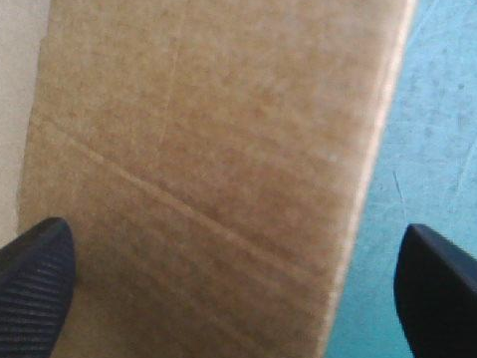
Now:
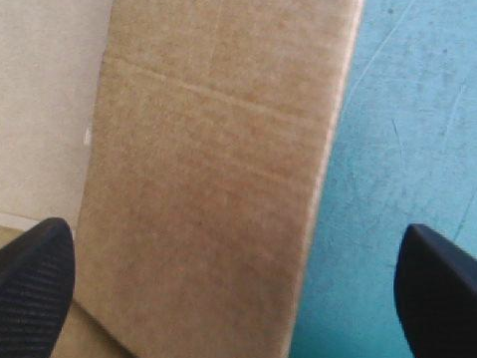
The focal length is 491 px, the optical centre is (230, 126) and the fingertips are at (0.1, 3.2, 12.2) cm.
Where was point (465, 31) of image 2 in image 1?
out of view
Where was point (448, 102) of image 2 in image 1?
[463, 150]
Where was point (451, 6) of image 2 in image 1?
[471, 29]
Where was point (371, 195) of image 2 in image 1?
[367, 264]
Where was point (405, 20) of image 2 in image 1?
[413, 47]
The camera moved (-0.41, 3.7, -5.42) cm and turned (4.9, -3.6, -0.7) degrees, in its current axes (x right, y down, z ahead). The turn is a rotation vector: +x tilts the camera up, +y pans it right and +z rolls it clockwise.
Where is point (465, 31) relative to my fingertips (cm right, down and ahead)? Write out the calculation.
Same point in image 1: out of view, so can't triangulate
Depth by eye: about 23.1 cm
Right of the camera: about 10.9 cm
Down from the camera: about -4.4 cm
Offset = (right, down, depth) - fingertips = (10.9, -4.4, 23.1) - (0.1, 3.2, 12.2) = (10.8, -7.6, 10.9) cm
Between the fingers? no
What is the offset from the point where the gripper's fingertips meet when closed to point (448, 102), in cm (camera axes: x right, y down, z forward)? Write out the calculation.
Same point in image 1: (463, 150)
Lens distortion: small
Without the rotation = (463, 150) rotated by (-4.9, 3.6, 0.7) degrees = (504, 197)
Disparity in y = 197 - 102 = 95 px
Pixels from centre = 197 - 126 = 71 px
Depth = (focal length * move down - pixels from centre * move ahead) / disparity = (491 * 3.7 - 71 * (-5.42)) / 95 = (1816.7 - (-384.82)) / 95 = 2201.52 / 95 = 23.2 cm
Right of the camera = (x - centre x) * depth / focal length = (448 - 230) * 23.2 / 491 = 10.3 cm
Down from the camera = (y - centre y) * depth / focal length = (102 - 126) * 23.2 / 491 = -1.1 cm
Offset = (right, down, depth) - fingertips = (10.3, -1.1, 23.2) - (0.1, 3.2, 12.2) = (10.2, -4.3, 11.0) cm
Between the fingers? no
